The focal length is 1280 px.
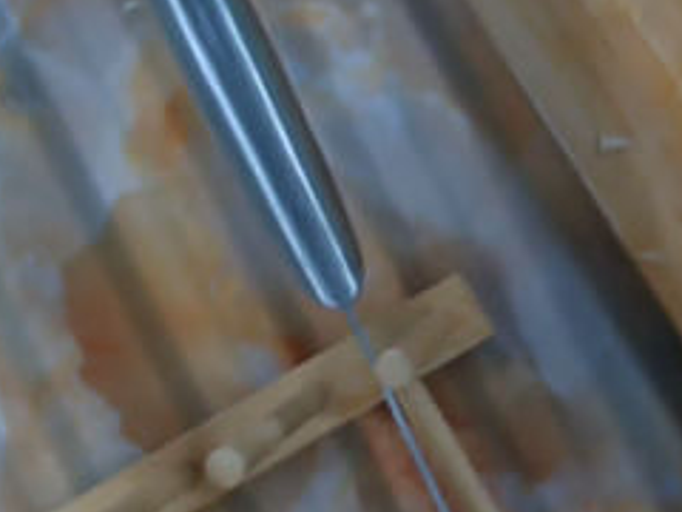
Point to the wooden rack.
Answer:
(231, 476)

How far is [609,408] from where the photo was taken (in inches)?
15.13

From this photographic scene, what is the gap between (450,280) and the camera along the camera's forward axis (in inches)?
15.34

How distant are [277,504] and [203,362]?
0.05 m

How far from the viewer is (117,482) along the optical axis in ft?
1.35

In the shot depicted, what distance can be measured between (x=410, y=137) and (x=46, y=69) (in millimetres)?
115

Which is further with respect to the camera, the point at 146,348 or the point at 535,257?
the point at 146,348

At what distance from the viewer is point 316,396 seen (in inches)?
14.75

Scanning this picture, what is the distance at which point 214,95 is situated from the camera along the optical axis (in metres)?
0.30

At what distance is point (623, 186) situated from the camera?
36.5 cm

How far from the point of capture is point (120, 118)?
413 millimetres

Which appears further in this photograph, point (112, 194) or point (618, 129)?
point (112, 194)

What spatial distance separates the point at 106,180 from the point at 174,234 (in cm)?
2.7

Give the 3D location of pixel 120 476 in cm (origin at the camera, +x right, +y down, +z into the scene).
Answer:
(-6.7, 6.8, 41.2)

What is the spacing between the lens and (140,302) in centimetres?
41.4

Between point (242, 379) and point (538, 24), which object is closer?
point (538, 24)

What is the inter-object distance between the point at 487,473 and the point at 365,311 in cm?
6.3

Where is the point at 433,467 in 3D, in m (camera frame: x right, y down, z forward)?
(0.028, 0.065, 0.393)
